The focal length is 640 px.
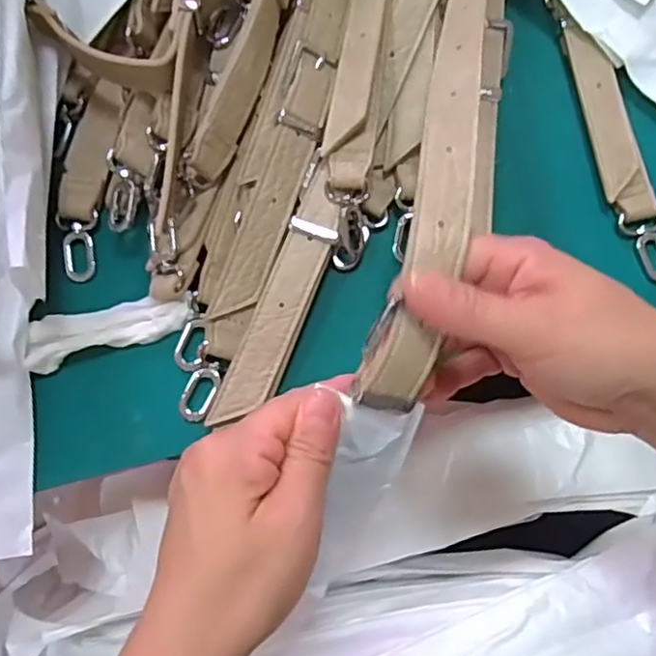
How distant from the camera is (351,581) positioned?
43.8 centimetres

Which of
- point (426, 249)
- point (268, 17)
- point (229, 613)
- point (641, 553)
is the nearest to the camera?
point (229, 613)

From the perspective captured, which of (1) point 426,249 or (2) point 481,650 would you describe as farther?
(2) point 481,650

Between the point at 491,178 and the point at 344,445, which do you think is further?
the point at 491,178

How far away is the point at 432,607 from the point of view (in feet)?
1.279

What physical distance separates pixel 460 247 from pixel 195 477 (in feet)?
0.441

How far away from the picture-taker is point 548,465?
1.413ft

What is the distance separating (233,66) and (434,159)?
0.141m

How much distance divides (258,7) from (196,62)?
0.049 m

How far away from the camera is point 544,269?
252mm

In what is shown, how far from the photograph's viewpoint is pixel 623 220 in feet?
1.210

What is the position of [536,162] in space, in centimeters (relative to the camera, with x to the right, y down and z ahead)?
(12.5, -9.9, 38.5)

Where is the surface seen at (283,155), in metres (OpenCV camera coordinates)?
(-0.024, -0.094, 0.351)

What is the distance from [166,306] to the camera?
354mm

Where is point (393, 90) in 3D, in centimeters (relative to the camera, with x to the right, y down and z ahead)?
(3.8, -13.6, 36.9)

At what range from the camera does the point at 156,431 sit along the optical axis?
34.7 cm

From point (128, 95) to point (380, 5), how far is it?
0.150 meters

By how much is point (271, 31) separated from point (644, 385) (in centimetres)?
27.7

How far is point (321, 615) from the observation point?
16.22 inches

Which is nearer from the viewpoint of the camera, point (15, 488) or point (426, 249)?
point (426, 249)

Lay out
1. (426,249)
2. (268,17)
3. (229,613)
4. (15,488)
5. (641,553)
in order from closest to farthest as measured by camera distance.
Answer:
1. (229,613)
2. (426,249)
3. (15,488)
4. (268,17)
5. (641,553)

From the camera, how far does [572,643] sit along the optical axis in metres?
0.349

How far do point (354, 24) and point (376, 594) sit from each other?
0.349 metres
